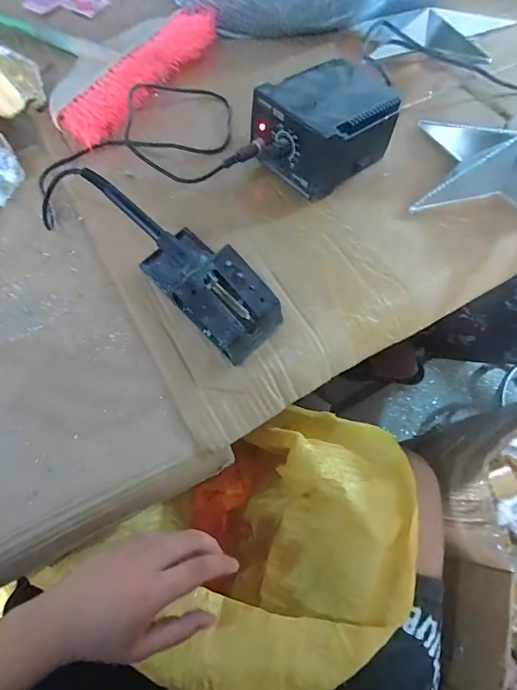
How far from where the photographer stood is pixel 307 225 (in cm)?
47.1

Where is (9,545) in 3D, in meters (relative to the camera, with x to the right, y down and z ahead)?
(-0.224, 0.180, 0.347)

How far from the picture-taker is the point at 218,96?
544mm

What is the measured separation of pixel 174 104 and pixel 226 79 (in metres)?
0.095

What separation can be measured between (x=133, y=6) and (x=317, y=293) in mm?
621

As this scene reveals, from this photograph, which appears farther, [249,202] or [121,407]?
[249,202]

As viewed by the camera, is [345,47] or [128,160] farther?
[345,47]

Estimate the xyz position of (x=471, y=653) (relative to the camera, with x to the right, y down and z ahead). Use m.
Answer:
(0.232, 0.337, 0.423)

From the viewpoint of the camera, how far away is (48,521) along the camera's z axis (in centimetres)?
35.6

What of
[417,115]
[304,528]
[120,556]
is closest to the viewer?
[120,556]

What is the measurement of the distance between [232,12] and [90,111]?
0.273 metres

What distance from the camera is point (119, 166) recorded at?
494 millimetres

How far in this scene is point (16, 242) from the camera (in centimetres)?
48.1

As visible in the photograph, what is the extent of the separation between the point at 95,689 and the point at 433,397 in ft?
3.534

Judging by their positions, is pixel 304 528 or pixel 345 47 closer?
pixel 304 528

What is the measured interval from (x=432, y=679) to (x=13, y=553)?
42.8cm

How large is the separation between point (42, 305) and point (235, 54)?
18.32 inches

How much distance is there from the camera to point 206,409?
38.8 centimetres

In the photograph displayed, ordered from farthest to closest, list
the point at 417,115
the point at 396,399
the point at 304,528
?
the point at 396,399 > the point at 417,115 > the point at 304,528

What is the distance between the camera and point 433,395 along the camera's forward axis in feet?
3.872

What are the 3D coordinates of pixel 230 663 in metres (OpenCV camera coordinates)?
(-0.026, 0.301, 0.365)

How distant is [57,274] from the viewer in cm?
46.0

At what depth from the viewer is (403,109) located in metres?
0.566
